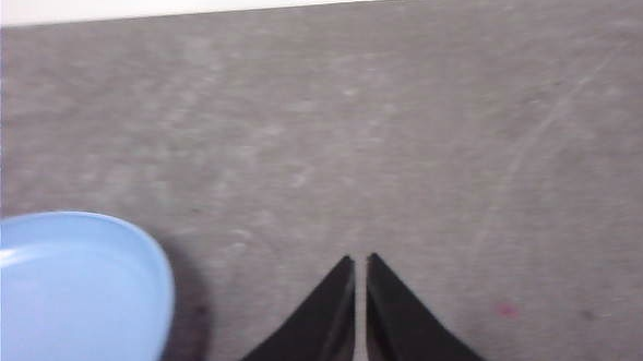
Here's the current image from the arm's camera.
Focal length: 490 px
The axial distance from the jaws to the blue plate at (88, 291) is 122 mm.
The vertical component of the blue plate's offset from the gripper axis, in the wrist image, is 97 mm down.
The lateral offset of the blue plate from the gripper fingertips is 148 mm to the left.
